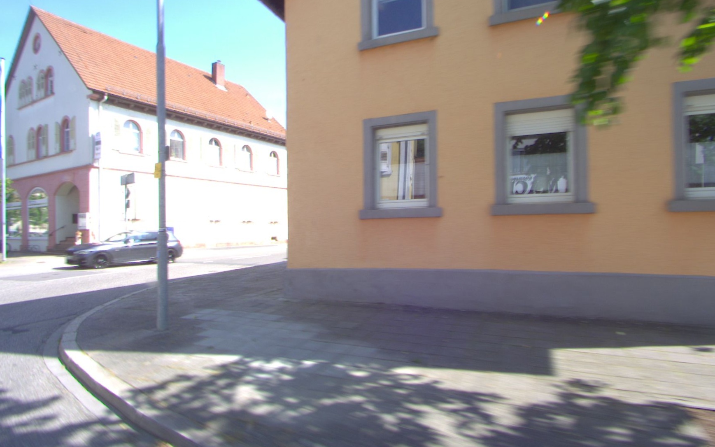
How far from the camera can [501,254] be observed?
617 centimetres

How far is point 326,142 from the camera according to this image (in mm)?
7241

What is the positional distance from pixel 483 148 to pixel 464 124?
481mm

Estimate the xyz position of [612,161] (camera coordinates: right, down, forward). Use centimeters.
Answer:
(356, -84, 567)

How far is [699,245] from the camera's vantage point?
530 centimetres

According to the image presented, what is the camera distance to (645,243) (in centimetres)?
553

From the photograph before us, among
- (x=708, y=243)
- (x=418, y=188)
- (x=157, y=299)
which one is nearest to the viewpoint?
(x=708, y=243)

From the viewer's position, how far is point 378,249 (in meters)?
6.87

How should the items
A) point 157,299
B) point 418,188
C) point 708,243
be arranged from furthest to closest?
point 157,299, point 418,188, point 708,243

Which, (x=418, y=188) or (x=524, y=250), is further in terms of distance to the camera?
(x=418, y=188)

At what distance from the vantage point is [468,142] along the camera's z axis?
6346mm

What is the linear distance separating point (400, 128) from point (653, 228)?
392 centimetres

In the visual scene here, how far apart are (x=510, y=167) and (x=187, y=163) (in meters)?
24.0

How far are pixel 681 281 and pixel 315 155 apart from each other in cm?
571

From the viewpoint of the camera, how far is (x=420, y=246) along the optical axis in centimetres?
661

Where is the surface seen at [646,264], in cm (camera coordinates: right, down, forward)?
(392, 53, 552)

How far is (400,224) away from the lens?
22.1 feet

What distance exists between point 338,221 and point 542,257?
10.9 ft

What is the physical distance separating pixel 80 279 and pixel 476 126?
11.6 meters

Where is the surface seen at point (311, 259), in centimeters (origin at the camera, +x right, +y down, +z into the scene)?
(-84, 62, 731)

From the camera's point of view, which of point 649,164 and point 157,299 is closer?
point 649,164

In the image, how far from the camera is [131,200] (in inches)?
900
